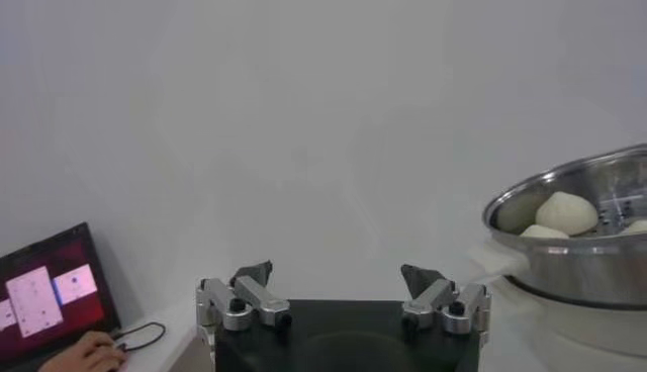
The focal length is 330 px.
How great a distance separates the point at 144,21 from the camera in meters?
0.70

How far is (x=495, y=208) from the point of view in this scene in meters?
0.50

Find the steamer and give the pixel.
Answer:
(575, 268)

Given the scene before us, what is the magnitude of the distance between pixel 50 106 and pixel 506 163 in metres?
1.00

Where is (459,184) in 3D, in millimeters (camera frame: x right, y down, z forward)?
(290, -15, 711)

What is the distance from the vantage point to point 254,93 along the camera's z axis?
708mm

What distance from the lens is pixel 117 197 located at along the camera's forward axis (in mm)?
748

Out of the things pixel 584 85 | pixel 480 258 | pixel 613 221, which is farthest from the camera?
pixel 584 85

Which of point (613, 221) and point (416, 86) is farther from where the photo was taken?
point (416, 86)

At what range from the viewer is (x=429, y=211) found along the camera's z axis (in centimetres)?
72.1

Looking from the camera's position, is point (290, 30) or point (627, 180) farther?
point (290, 30)

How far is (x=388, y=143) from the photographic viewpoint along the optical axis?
2.324 ft

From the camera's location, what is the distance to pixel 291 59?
27.45 inches

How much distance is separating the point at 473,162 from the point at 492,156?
0.136 ft

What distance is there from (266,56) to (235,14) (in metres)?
0.11

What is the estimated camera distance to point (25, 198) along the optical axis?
759mm

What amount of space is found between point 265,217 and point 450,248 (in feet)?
1.35

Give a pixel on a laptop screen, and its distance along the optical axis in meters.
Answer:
[50, 292], 0.735 meters

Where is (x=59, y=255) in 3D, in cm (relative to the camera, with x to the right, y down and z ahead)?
(-58.8, 14.2, 73.5)
